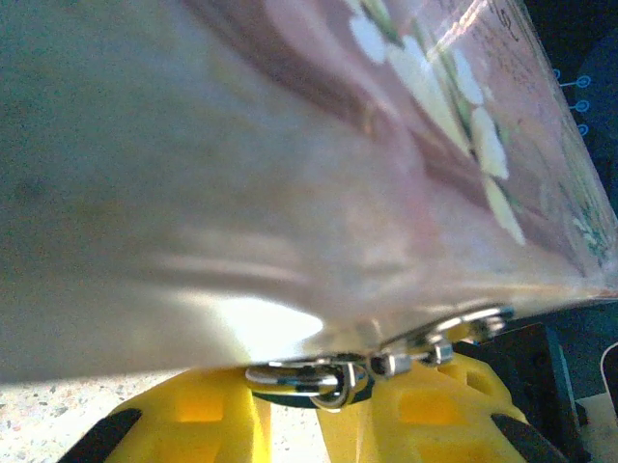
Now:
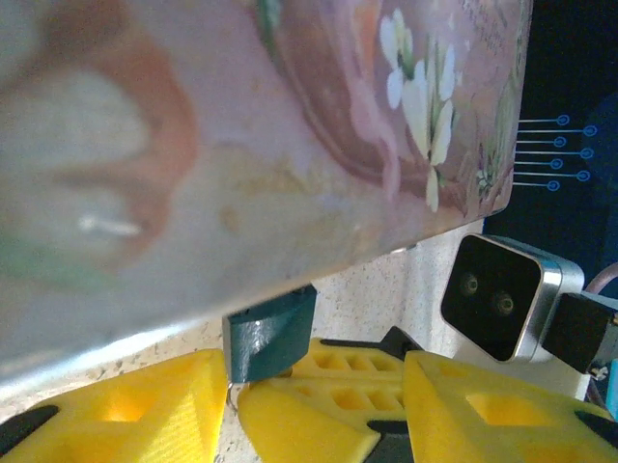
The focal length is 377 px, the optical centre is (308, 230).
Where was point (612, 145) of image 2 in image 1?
[609, 93]
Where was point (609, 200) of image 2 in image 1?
[611, 151]
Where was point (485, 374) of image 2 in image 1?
on the gripper
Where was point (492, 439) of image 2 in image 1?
on the gripper
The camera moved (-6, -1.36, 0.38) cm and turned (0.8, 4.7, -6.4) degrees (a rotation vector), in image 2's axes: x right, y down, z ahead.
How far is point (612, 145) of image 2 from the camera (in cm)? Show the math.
Match in image 1: (609, 93)
Lens distortion: small
With the camera's turn undone = (609, 93) rotated by (-0.8, -4.7, 6.4) degrees = (572, 137)
Disparity in x = 572 − 612 = -40 px
Pixels from centre = 572 − 308 = 264 px
Depth = (focal length × move right − pixels from centre × move ahead) ÷ disparity = (377 × (-6) − 264 × 0.38) ÷ (-40) = (-2262 − 100.32) ÷ (-40) = -2362.32 ÷ (-40) = 59.1 cm
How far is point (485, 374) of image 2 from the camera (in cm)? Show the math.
Match in image 1: it moves with the camera, so can't triangulate
Depth ≈ 7.5 cm
